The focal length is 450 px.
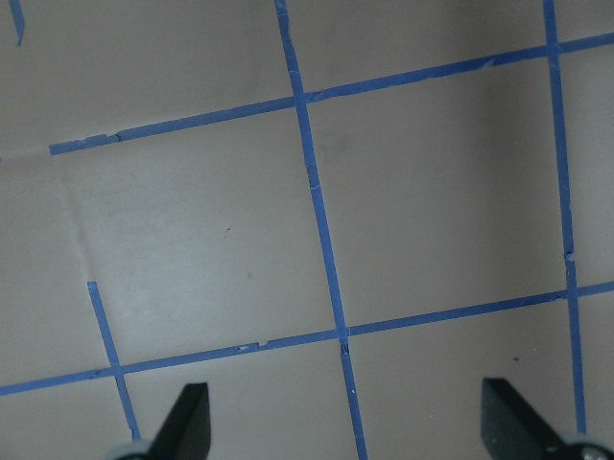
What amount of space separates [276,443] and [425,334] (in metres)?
0.206

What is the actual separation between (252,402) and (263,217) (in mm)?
206

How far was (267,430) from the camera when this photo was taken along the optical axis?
0.496 meters

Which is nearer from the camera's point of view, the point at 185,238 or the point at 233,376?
the point at 185,238

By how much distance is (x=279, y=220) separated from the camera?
1.467 ft

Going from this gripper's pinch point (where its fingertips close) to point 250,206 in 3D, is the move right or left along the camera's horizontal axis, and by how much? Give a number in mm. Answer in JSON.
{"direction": "left", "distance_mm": 70}

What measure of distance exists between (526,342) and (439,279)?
0.117 metres

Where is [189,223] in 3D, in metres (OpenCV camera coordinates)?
(-0.120, -0.006, 0.450)

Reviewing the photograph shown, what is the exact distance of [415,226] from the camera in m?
0.445

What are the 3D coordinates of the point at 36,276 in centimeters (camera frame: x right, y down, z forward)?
(-28.4, 4.8, 46.4)

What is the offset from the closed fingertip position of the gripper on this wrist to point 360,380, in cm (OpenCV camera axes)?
(4.3, 10.5, 32.1)

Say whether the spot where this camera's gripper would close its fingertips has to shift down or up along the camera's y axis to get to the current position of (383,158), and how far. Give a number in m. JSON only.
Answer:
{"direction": "up", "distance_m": 0.127}

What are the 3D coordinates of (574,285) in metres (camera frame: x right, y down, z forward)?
(0.270, 0.056, 0.454)

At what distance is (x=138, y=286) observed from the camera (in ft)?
1.522

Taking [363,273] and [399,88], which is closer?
[399,88]

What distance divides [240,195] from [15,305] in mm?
269

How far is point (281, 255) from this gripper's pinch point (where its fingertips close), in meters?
0.298

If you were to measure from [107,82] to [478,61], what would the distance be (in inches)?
13.69

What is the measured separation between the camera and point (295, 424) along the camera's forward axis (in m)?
0.493

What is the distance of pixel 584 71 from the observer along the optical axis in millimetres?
412

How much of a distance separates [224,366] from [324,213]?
0.199 metres

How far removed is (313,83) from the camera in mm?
419

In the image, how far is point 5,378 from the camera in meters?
0.488

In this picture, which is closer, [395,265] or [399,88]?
[399,88]

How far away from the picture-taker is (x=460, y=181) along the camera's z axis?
43.5 centimetres
